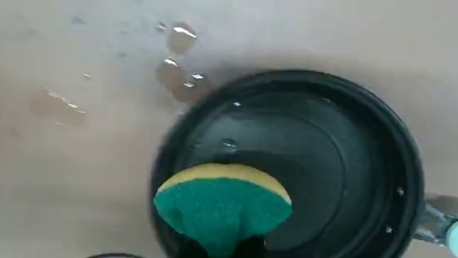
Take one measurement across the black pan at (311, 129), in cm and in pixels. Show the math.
True span ≈ 15.1 cm
Opposite edges: (192, 109), (415, 226)
Span in pixels = √((415 - 192)² + (226 - 109)²) = 252 px
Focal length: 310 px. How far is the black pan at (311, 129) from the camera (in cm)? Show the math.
Depth = focal length · true span / span in pixels = 310 · 15.1 / 252 = 18.6 cm
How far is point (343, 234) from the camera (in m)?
0.217
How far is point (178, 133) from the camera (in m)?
0.188
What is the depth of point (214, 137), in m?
0.200
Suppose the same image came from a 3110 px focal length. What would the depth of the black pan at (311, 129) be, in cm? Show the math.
Depth = focal length · true span / span in pixels = 3110 · 15.1 / 252 = 186.4 cm
